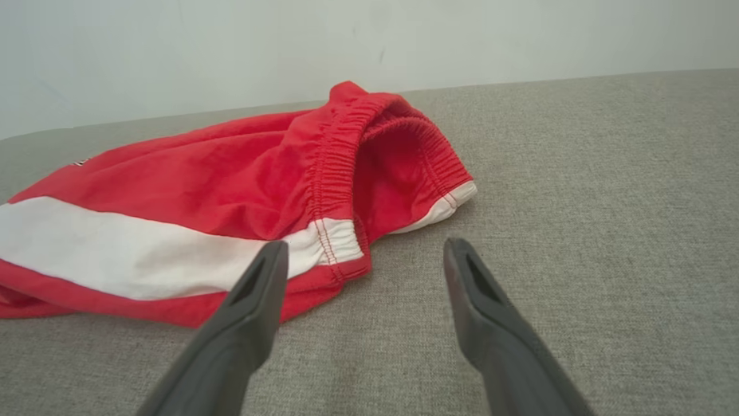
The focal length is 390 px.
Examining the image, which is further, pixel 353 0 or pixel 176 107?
pixel 176 107

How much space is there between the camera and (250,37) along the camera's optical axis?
1.871 feet

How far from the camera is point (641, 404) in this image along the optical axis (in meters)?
0.127

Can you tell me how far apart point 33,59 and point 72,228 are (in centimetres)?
65.4

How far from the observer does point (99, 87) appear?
65.3 cm

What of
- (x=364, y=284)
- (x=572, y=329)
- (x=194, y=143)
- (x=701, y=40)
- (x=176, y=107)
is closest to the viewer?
(x=572, y=329)

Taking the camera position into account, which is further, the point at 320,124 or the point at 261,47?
the point at 261,47

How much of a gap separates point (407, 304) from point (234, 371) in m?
0.111

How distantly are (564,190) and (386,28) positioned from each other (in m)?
0.393

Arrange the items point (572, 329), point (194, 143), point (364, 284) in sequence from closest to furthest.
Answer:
point (572, 329)
point (364, 284)
point (194, 143)

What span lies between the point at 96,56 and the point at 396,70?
464 millimetres

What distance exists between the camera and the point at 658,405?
4.94 inches

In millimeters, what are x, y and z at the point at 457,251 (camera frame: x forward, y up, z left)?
(102, -11, -23)

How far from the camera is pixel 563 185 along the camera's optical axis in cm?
22.2

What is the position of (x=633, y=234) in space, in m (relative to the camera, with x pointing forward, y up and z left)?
(0.184, -0.013, -0.129)

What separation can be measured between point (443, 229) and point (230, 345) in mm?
151

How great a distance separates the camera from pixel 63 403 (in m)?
0.169

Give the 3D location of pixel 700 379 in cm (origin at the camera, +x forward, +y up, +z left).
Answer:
(12.9, -6.1, -11.9)

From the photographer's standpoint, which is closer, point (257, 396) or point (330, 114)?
point (257, 396)

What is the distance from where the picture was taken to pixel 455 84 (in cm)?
55.0

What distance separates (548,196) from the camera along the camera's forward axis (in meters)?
0.216

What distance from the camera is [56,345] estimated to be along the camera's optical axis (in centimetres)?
19.4

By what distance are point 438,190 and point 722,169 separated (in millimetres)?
168
